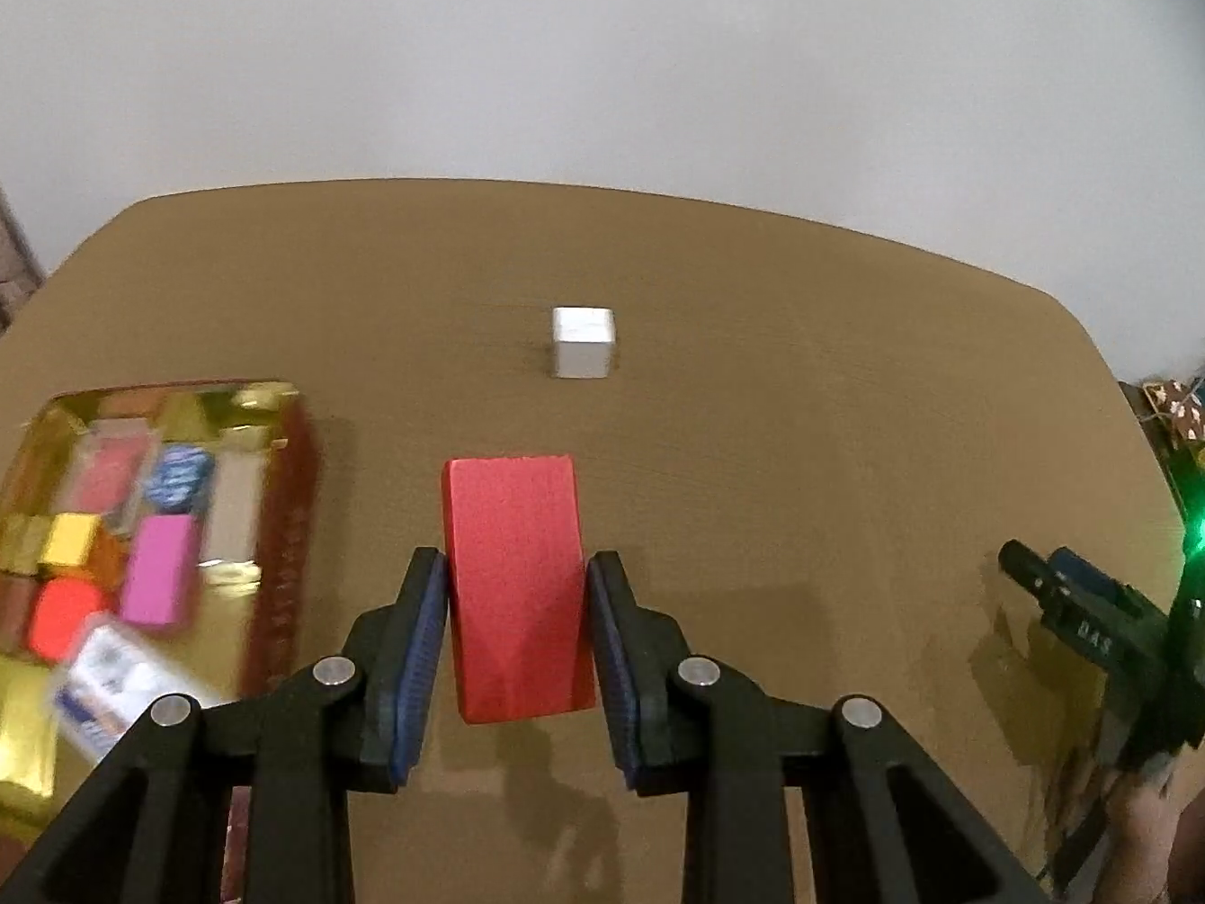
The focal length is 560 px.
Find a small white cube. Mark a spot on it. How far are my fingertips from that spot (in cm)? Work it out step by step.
Where the fingertips would meet: pixel (519, 570), depth ≈ 13.1 cm
Small white cube: pixel (583, 343), depth ≈ 29.5 cm
Ahead = object depth − fingertip depth = 29.5 − 13.1 = 16.4 cm
Right of the fingertips ≈ 3.4 cm
Down from the fingertips ≈ -7.9 cm
Distance = √(ahead² + right² + down²) = √(16.4² + 3.4² + (-7.9)²) = 18.5 cm
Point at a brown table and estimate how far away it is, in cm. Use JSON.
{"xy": [792, 372], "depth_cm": 31.9}
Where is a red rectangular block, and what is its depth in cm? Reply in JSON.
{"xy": [518, 588], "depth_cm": 11.1}
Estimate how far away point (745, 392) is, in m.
0.309
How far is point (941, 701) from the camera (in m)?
0.185
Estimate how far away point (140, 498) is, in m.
0.243
